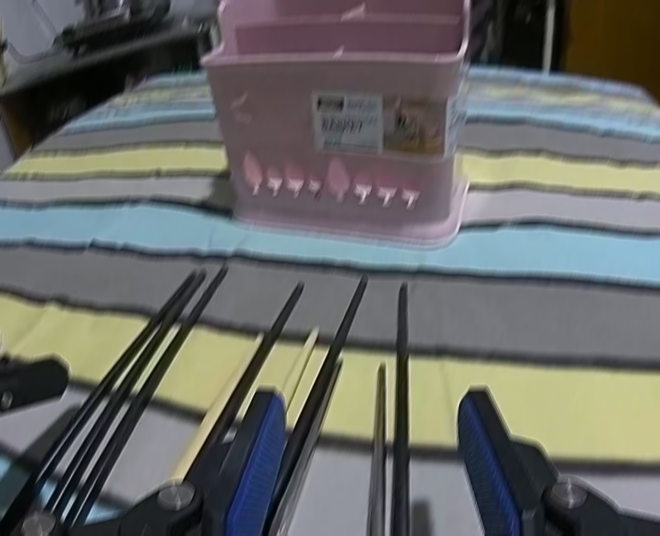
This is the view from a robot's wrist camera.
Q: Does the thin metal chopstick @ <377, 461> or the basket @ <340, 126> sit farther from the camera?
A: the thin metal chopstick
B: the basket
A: B
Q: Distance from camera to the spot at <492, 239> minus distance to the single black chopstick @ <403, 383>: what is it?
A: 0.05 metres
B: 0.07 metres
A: B
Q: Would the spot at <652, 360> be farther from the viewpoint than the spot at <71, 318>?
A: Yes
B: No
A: B
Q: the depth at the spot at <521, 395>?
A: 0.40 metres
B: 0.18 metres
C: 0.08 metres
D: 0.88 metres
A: B
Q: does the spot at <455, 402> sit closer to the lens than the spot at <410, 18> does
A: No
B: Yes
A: B
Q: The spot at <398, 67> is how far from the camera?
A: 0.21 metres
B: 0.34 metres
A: A
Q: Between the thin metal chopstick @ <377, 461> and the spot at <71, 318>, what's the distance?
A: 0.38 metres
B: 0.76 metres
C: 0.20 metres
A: C
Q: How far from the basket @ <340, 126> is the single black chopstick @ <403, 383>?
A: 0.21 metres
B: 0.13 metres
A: B
